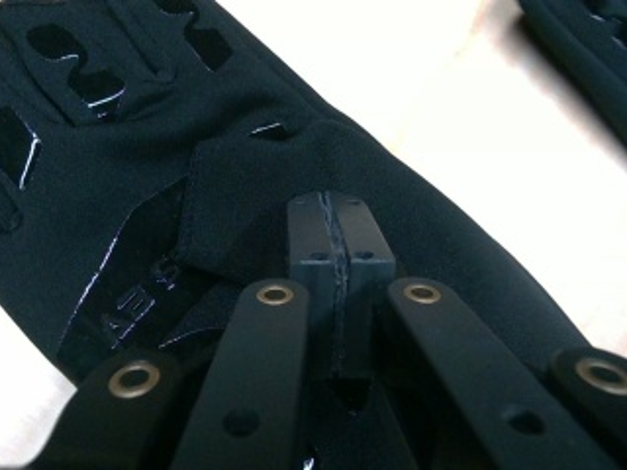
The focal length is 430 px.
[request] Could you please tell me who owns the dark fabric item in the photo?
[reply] Can't tell from the photo
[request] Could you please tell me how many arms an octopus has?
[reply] Eight arms
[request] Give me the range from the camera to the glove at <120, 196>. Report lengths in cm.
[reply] 10.1
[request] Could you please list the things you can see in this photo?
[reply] Gripper, black fabric items, pale surface
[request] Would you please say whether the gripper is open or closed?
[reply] The gripper looks closed, with its two fingertips together.
